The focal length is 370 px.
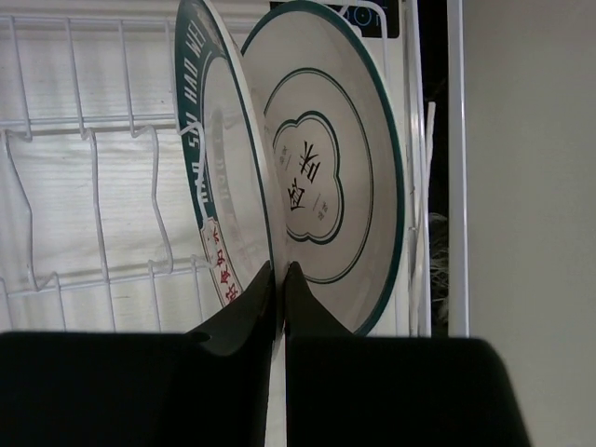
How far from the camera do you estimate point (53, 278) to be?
26.6 centimetres

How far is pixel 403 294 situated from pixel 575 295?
13.2 centimetres

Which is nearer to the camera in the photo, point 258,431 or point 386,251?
point 258,431

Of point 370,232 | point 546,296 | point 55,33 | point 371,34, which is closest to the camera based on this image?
point 370,232

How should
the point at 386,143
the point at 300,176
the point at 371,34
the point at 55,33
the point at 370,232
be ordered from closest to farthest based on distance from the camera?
the point at 386,143 → the point at 370,232 → the point at 300,176 → the point at 55,33 → the point at 371,34

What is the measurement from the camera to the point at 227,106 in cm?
18.1

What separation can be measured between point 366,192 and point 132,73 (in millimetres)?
205

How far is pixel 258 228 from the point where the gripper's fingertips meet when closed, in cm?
4.9

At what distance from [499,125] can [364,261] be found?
0.209 meters

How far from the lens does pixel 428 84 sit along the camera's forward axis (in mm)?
320

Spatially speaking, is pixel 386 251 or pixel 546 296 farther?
pixel 546 296

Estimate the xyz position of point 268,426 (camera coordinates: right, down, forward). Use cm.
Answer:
(-0.7, 4.6, 8.4)

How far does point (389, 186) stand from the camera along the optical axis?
136 millimetres

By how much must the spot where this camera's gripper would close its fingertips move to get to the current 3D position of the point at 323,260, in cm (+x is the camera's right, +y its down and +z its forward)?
(2.0, 0.0, 4.9)

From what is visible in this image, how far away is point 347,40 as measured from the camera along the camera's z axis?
141 millimetres

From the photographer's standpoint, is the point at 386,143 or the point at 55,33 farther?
the point at 55,33

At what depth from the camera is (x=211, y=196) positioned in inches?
9.10

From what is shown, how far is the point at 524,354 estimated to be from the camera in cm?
29.3

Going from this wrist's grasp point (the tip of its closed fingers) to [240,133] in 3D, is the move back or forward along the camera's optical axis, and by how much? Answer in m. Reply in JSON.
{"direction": "forward", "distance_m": 0.033}

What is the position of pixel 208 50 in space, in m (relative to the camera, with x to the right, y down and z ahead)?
(-0.043, -0.085, 0.173)

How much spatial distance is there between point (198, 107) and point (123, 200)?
4.38 inches

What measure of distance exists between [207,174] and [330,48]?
0.108m

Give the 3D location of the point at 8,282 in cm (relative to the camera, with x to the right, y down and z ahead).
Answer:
(-20.8, 3.8, 25.9)

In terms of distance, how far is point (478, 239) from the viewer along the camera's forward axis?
13.02 inches

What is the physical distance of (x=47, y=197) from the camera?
10.17 inches

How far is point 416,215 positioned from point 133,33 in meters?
0.272

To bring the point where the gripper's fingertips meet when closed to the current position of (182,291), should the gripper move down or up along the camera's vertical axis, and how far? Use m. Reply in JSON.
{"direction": "down", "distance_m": 0.033}
